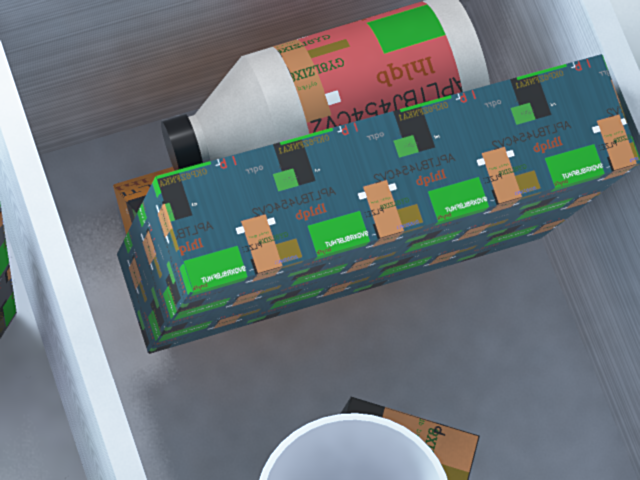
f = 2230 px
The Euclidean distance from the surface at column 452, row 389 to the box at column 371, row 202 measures 25.5 cm.
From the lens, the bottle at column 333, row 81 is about 112.5 cm away.
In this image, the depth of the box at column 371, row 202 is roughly 101.4 cm.
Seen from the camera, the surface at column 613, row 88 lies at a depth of 105.0 cm.
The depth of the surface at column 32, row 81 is 116.9 cm.
